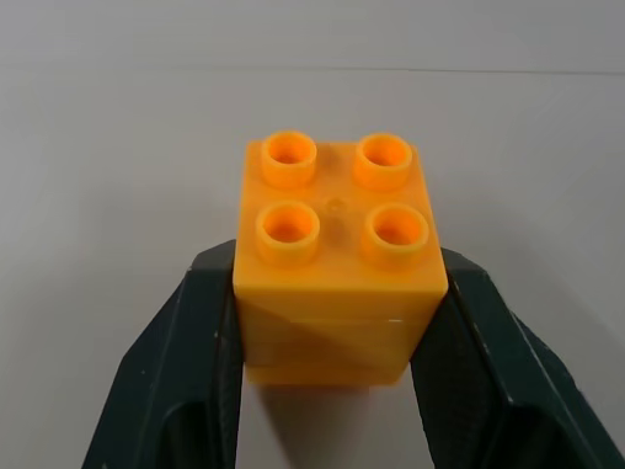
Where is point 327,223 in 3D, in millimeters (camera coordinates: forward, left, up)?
(76, -2, 2)

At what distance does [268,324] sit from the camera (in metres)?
0.076

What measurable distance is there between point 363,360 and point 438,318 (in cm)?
1.7

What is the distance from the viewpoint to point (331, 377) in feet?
0.291

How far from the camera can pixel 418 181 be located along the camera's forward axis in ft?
0.270

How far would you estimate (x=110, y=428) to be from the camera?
0.056 meters

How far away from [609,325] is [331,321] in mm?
74

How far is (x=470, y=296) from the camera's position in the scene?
0.230 ft

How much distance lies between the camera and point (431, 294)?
0.071 meters

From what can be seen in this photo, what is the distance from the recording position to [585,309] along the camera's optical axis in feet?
0.373

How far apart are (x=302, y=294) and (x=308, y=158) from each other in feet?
0.074

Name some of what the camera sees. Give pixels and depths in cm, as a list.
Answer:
- orange-yellow cube (336, 250): 7.3 cm

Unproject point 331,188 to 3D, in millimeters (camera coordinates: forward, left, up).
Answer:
(81, -3, 8)

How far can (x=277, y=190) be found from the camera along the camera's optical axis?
8.0cm
